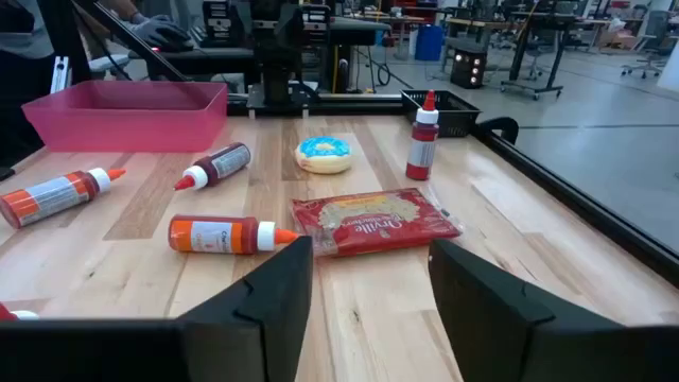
<question>Does nudging the red cap at <428, 106> on its left side, as the camera sees it, move it closer or farther, relative to the small red bottle at <215, 166>?
A: closer
B: farther</question>
<answer>B</answer>
<question>For 'the gripper does not have the small red bottle at <215, 166> on its ___ side' to be accurate in the camera view, which word goes in the blank, right or left?
A: left
B: right</question>
<answer>B</answer>
<question>With y pointing up, when moving the mouse from the red popcorn packet at <373, 222> to the red cap at <428, 106>, is the vertical offset positive or negative?
A: negative
B: positive</question>
<answer>B</answer>
<question>Which direction should the orange-capped bottle at <198, 233> be nudged, left or right, to bring it sideways toward the red cap at <428, 106> in the picture?
A: right
B: left</question>
<answer>A</answer>
